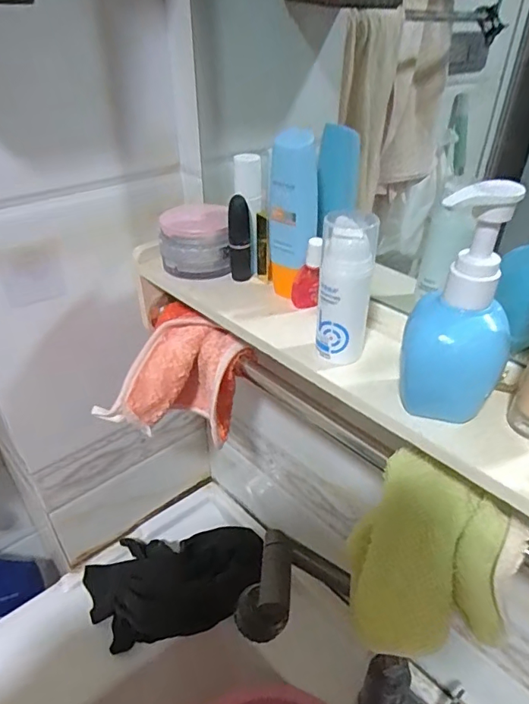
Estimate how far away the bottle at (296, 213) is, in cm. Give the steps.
Endpoints: (289, 128), (289, 299)
Real size ~ 14.0 cm
Size in pixels = 299 - 128 = 171 px
Focal length ~ 490 px
Distance from the camera = focal length * real size / size in pixels = 490 * 14.0 / 171 = 40.1 cm
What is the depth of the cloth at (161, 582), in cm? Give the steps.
Endpoints: (83, 585), (262, 539)
Real size ~ 27.3 cm
Size in pixels = sqrt((262 - 83)**2 + (585 - 539)**2) = 185 px
Distance from the camera = focal length * real size / size in pixels = 490 * 27.3 / 185 = 72.3 cm
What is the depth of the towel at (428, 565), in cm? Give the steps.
Endpoints: (412, 450), (412, 658)
Real size ~ 16.2 cm
Size in pixels = 658 - 450 = 208 px
Distance from the camera = focal length * real size / size in pixels = 490 * 16.2 / 208 = 38.2 cm
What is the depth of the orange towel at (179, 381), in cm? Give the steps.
Endpoints: (190, 308), (113, 422)
Real size ~ 14.5 cm
Size in pixels = sqrt((190 - 113)**2 + (422 - 308)**2) = 138 px
Distance from the camera = focal length * real size / size in pixels = 490 * 14.5 / 138 = 51.5 cm
